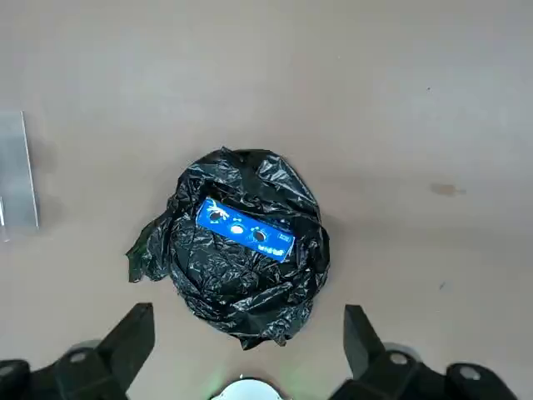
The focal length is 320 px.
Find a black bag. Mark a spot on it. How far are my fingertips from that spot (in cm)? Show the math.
Where the fingertips would meet: at (250, 309), depth: about 15.6 cm
Black bag: at (254, 297), depth: about 65.5 cm
Forward = object depth - fingertip depth = 65.5 - 15.6 = 49.9 cm
Right of the fingertips: about -1.9 cm
Down from the fingertips: about 13.8 cm
Straight-line distance = sqrt(forward^2 + right^2 + down^2) = sqrt(49.9^2 + (-1.9)^2 + 13.8^2) = 51.8 cm
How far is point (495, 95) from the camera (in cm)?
58.3
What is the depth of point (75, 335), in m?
0.708
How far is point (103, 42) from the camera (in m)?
0.570
